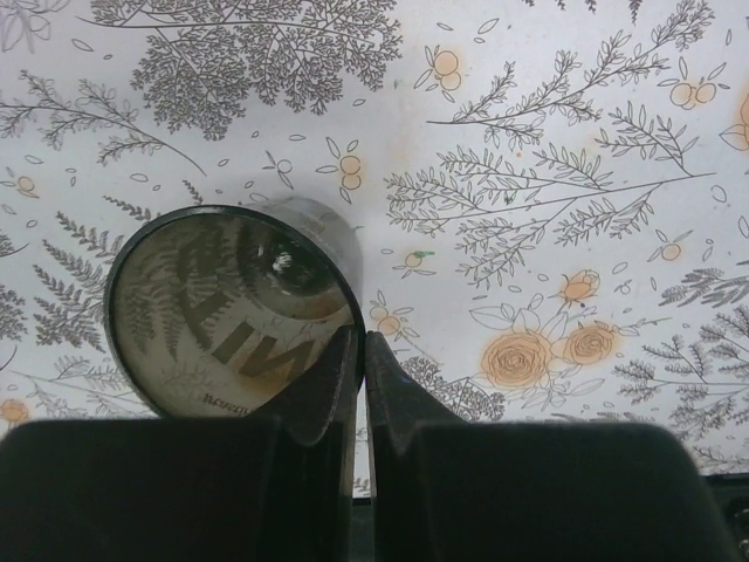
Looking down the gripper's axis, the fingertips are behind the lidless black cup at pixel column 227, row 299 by 46 mm.
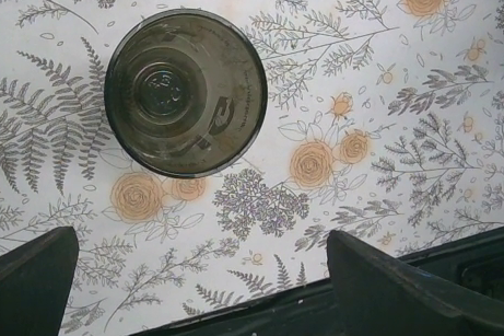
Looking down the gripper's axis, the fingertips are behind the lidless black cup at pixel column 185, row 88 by 178 mm.
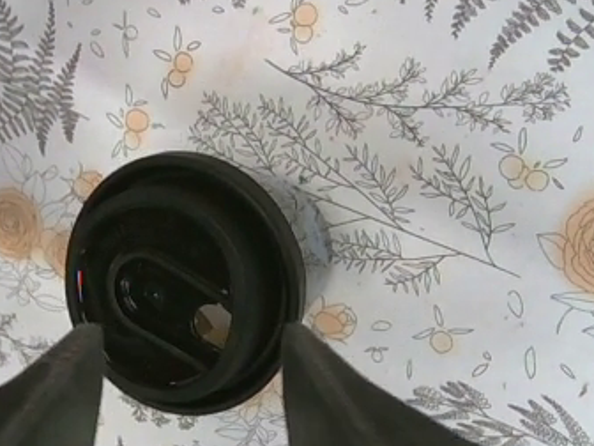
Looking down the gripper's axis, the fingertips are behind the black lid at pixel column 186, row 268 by 55 mm.
